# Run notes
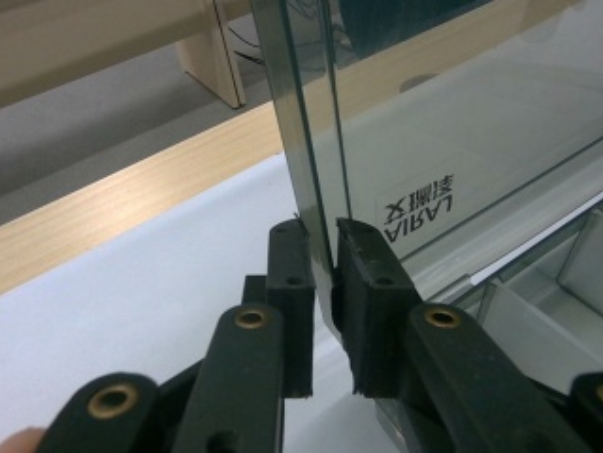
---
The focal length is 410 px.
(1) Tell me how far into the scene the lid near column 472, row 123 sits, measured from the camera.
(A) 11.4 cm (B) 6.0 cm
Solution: A
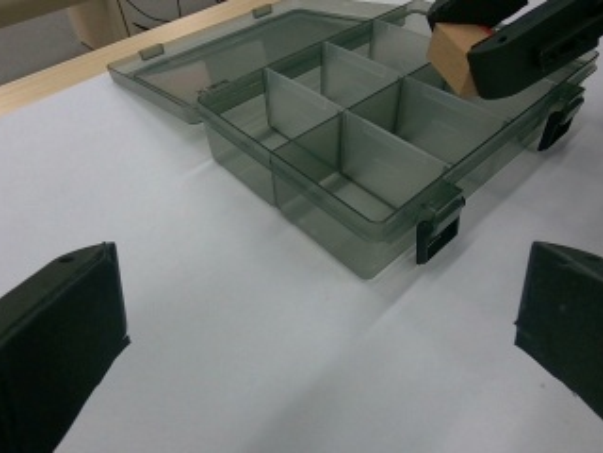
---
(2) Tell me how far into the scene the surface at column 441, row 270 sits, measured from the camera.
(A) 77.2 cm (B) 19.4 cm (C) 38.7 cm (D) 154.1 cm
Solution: B
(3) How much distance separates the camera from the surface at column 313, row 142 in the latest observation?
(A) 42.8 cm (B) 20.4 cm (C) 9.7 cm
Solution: B
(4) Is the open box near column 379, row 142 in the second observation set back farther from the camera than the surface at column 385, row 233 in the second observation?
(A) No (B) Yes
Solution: B
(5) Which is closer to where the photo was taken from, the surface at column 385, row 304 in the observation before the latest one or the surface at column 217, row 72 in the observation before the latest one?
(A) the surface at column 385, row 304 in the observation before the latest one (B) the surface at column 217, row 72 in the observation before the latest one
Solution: A
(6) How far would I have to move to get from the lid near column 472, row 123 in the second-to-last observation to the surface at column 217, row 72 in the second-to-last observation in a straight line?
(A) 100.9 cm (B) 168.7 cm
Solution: B
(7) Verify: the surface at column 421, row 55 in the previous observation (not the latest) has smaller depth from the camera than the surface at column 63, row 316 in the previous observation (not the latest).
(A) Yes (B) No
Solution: A
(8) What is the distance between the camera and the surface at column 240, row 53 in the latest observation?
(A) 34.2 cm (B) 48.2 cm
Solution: A
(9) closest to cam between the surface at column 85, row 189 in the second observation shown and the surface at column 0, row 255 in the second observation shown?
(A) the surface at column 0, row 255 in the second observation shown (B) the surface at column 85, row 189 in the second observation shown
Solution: A
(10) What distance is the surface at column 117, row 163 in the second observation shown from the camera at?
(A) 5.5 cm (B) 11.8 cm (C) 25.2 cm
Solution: C
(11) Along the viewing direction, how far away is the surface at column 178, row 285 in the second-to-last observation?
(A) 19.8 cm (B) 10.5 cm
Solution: A
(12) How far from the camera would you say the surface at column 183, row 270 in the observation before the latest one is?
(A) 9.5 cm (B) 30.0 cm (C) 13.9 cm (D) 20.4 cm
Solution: D
